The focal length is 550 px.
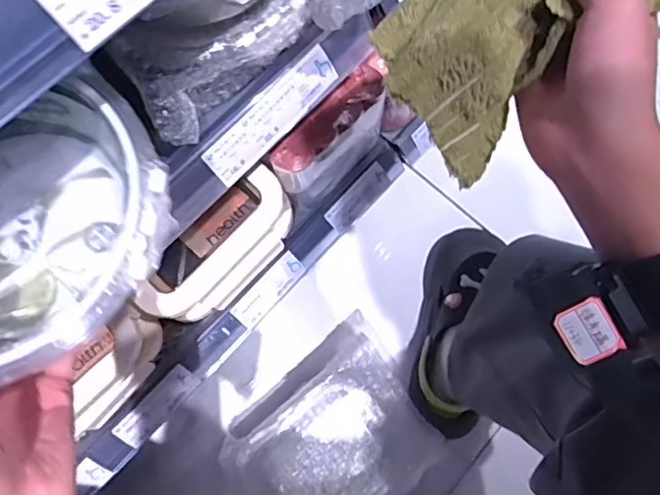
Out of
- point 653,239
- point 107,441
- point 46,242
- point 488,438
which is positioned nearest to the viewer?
point 653,239

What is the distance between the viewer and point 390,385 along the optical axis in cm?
68.2

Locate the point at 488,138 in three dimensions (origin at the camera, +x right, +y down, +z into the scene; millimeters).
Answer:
(88, -61, 299)

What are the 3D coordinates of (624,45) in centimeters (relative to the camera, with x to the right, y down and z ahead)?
(12.6, -8.7, 22.6)

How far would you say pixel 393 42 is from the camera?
32.6cm

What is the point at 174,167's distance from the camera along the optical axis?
42.0cm

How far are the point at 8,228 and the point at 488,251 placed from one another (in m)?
0.589

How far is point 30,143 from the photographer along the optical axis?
1.138ft

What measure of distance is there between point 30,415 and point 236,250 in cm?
27.0

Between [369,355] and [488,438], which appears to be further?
[488,438]

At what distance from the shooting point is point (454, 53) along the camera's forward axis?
28.5cm

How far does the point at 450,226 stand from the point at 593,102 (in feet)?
1.971

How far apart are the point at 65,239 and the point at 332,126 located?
281 mm

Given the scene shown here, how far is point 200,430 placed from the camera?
0.784 m

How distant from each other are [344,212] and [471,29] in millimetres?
411

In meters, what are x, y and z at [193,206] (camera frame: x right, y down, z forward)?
(-0.108, -0.035, 0.443)

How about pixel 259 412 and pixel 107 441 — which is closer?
pixel 107 441

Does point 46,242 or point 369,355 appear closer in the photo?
point 46,242

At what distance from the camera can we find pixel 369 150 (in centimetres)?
65.6

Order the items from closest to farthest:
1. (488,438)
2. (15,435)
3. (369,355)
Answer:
(15,435) → (369,355) → (488,438)

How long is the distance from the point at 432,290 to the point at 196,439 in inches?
14.71

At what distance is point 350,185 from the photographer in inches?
26.25

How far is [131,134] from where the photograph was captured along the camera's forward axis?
0.946ft
